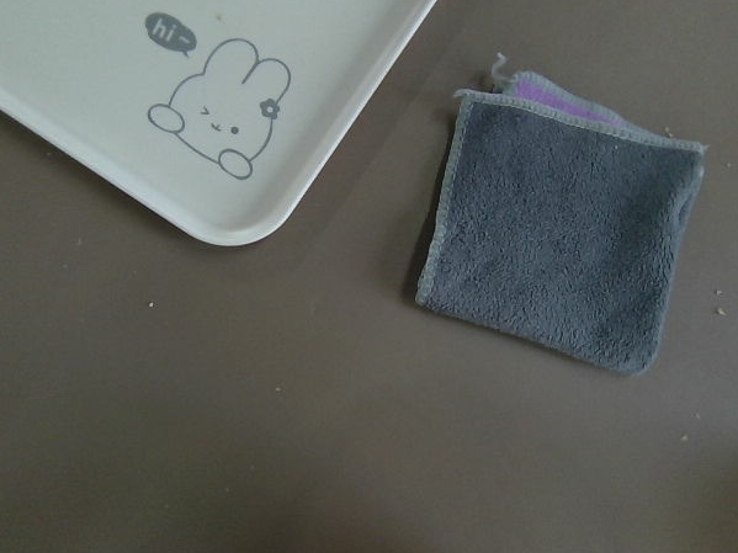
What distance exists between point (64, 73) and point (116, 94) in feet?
0.09

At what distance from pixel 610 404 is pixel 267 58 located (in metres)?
0.25

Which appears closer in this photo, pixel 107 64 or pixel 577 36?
pixel 107 64

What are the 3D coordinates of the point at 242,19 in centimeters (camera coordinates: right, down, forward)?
(-6.5, -13.2, 29.3)

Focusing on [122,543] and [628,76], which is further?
[628,76]

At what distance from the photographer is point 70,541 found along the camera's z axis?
26.8 cm

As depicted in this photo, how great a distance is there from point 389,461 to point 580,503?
99mm

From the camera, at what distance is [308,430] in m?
0.28

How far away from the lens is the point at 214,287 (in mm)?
282

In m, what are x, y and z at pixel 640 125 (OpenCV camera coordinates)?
(0.144, -0.081, 0.304)

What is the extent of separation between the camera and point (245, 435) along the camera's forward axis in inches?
10.93

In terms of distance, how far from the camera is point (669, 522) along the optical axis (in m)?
0.29

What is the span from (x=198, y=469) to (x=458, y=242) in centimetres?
16.8

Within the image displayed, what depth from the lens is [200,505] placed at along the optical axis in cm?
27.3

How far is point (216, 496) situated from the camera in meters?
0.27

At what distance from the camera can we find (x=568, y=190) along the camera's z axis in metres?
0.29

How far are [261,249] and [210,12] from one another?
125mm

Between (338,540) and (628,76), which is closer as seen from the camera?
(338,540)

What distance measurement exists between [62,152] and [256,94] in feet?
0.33

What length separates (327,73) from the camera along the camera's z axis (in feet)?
0.96

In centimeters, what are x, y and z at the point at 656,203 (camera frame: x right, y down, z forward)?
(14.3, -3.6, 28.5)
